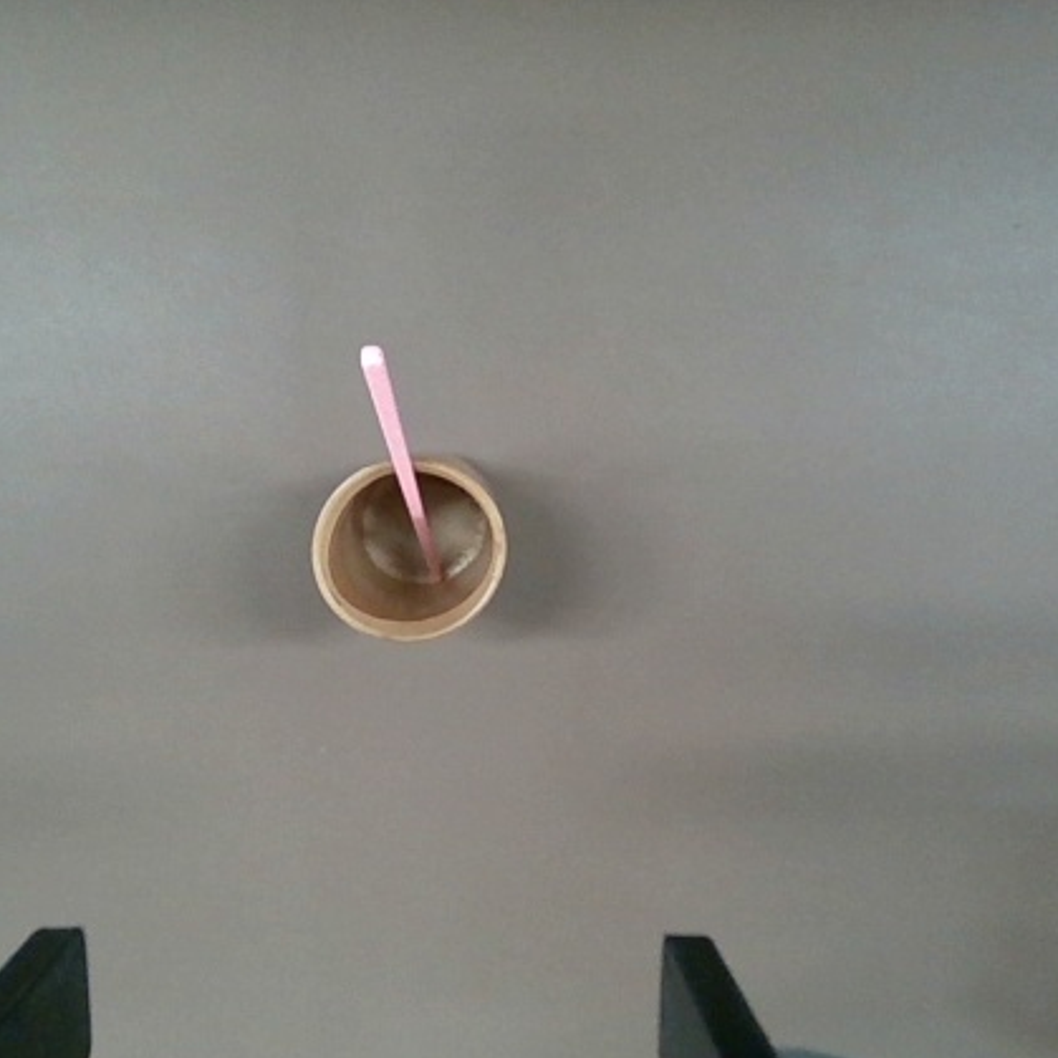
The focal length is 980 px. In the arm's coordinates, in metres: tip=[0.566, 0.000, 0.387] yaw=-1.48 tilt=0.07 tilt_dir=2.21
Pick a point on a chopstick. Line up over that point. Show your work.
Chopstick: at (402, 463)
Going straight down, the gripper lands at: (462, 603)
Gap right in the picture ≈ -0.018 m
Gap up in the picture ≈ 0.080 m
Picture right, in the arm's axes = (cos(yaw), sin(yaw)) = (cos(-1.48), sin(-1.48)) = (0.091, -0.996)
Picture up, in the arm's axes = (-sin(yaw), cos(yaw)) = (0.996, 0.091)
Move = gap right × picture right + gap up × picture up = -0.018 × (0.091, -0.996) + 0.080 × (0.996, 0.091) = (0.078, 0.025) m
Target = tip + move = (0.566, 0.000) + (0.078, 0.025) = (0.644, 0.025) m
Length of the move = √(0.078² + 0.025²) = 0.082 m
Lined up before the move (within 0.02 m)? 0.082 ≥ 0.02, so no
